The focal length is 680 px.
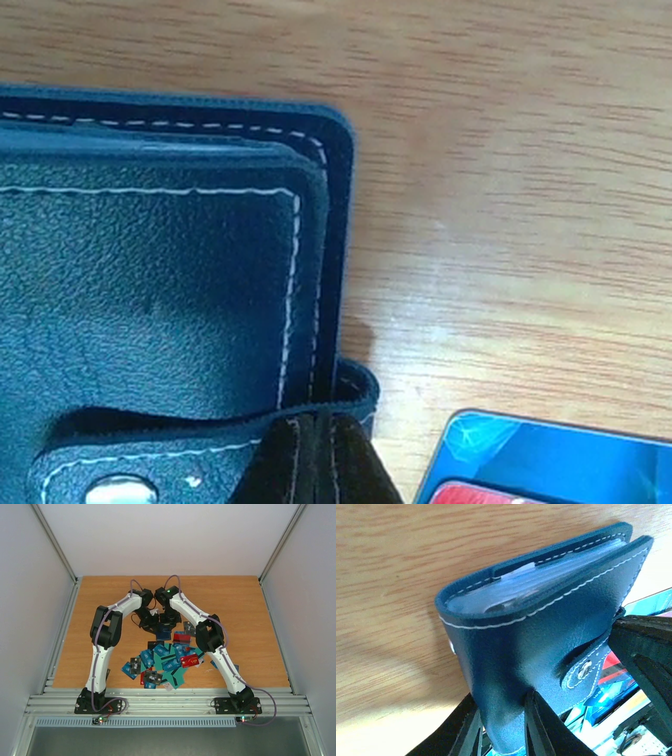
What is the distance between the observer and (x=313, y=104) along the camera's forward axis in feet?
0.266

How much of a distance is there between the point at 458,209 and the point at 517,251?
1.1cm

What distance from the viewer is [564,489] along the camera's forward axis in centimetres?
12.0

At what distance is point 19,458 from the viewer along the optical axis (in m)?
0.091

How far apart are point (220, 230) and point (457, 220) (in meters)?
0.032

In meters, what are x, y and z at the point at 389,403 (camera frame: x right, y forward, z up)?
(0.009, 0.109, -0.024)

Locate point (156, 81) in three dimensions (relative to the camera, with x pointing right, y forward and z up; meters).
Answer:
(-0.022, 0.079, 0.020)

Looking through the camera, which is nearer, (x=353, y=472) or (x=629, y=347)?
(x=353, y=472)

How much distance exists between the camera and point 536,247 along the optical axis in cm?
9.3

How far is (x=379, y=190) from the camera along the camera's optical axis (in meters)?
0.088

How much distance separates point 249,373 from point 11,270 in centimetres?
3.1

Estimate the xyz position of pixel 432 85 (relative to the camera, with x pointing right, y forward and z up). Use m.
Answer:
(0.012, 0.080, 0.020)

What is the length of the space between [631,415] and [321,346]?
0.180ft

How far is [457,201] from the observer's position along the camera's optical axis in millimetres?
89

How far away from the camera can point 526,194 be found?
0.289 ft

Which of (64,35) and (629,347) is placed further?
(629,347)

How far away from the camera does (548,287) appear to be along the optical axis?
0.097 metres

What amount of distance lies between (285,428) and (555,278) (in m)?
0.042

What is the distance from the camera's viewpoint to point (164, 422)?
8.9 centimetres

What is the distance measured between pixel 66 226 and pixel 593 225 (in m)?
0.066

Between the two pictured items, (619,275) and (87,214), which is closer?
(87,214)
